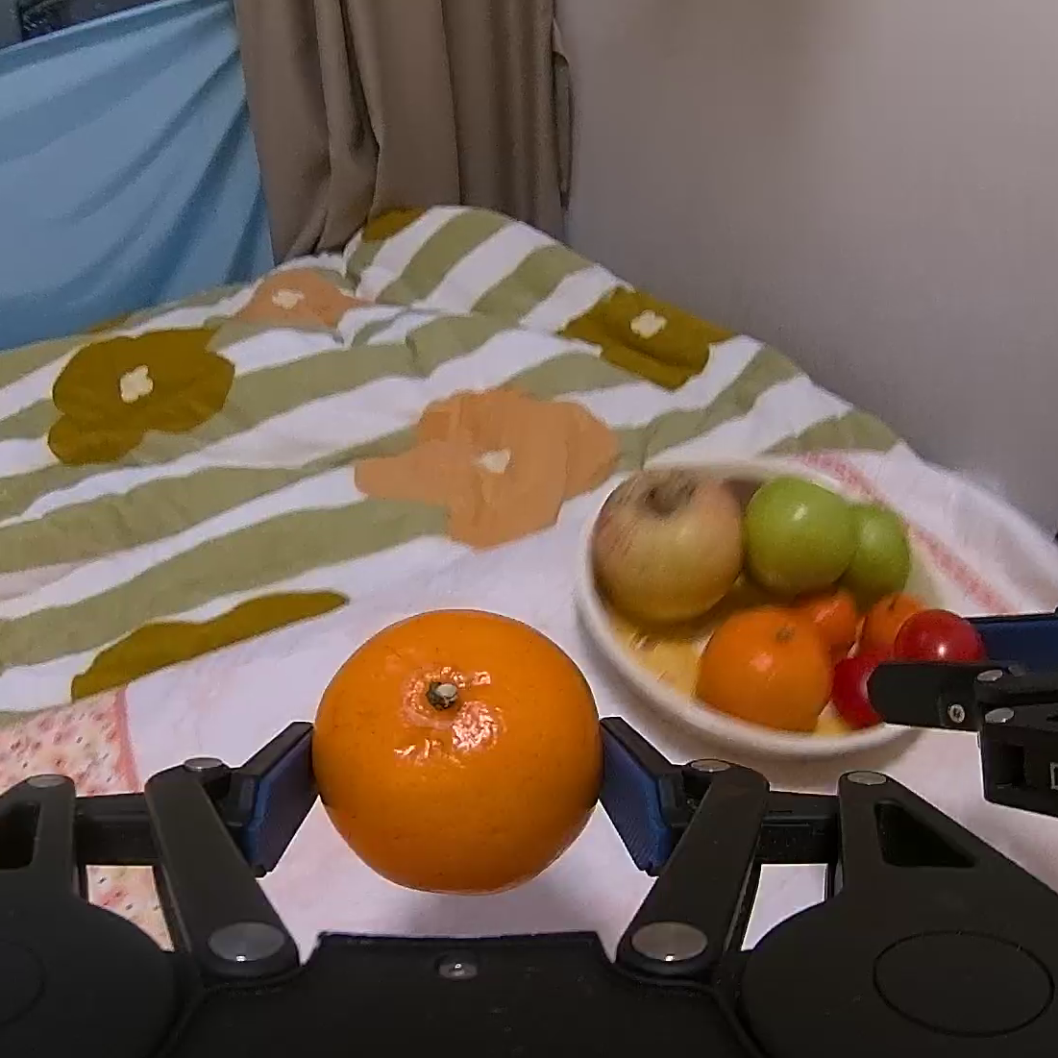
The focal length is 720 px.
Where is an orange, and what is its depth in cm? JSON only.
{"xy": [457, 762], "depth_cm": 11.9}
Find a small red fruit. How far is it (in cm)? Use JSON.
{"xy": [932, 636], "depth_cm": 17.1}
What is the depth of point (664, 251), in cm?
120.8
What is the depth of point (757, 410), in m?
0.75
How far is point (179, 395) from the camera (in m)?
0.80
